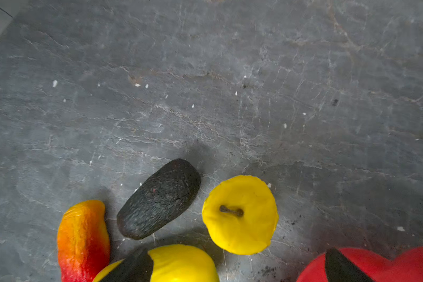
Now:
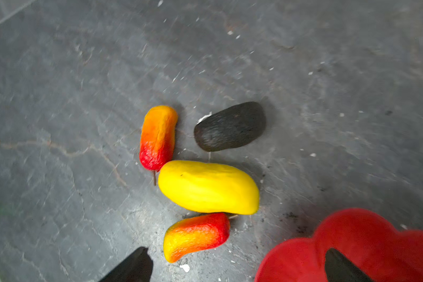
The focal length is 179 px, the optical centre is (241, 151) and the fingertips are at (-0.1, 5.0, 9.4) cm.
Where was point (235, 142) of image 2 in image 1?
[167, 218]
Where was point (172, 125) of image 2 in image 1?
[97, 220]
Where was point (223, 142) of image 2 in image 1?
[152, 225]
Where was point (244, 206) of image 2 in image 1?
out of view
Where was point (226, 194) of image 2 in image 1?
out of view
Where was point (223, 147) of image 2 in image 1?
[157, 228]
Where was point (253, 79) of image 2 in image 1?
[176, 126]
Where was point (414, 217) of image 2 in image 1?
[408, 213]
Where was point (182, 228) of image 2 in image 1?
out of view
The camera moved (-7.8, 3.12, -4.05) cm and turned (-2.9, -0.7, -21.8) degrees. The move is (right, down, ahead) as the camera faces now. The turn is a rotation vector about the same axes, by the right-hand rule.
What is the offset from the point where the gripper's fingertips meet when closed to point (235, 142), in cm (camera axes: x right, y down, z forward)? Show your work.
In image 1: (167, 218)
Lens distortion: small
With the camera's turn undone = (167, 218) rotated by (2.9, 0.7, 21.8) degrees = (153, 177)
Shift in x = 153 - 235 = -82 px
Pixels from centre = 153 - 241 = -88 px
Depth = (focal length * move right - pixels from centre * move ahead) / shift = (179 * (-7.8) - (-88) * (-4.05)) / (-82) = (-1396.2 - 356.4) / (-82) = -1752.6 / (-82) = 21.4 cm
Right of the camera = (x - centre x) * depth / focal length = (235 - 241) * 21.4 / 179 = -0.7 cm
Down from the camera = (y - centre y) * depth / focal length = (142 - 151) * 21.4 / 179 = -1.1 cm
Offset = (right, down, depth) - fingertips = (-0.7, -1.1, 21.4) - (-0.1, 5.0, 9.4) = (-0.6, -6.1, 12.0) cm
Would closing now pinch that exact spot? no
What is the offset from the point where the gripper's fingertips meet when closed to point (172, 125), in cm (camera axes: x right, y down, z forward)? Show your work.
In image 1: (97, 220)
Lens distortion: small
With the camera's turn undone = (97, 220) rotated by (2.9, 0.7, 21.8) degrees = (89, 153)
Shift in x = 89 - 172 = -83 px
Pixels from centre = 89 - 241 = -152 px
Depth = (focal length * move right - pixels from centre * move ahead) / shift = (179 * (-7.8) - (-152) * (-4.05)) / (-83) = (-1396.2 - 615.6) / (-83) = -2011.8 / (-83) = 24.2 cm
Right of the camera ~ -9.3 cm
Down from the camera ~ -3.3 cm
Offset = (right, down, depth) - fingertips = (-9.3, -3.3, 24.2) - (-0.1, 5.0, 9.4) = (-9.2, -8.3, 14.8) cm
Would closing now pinch that exact spot? no
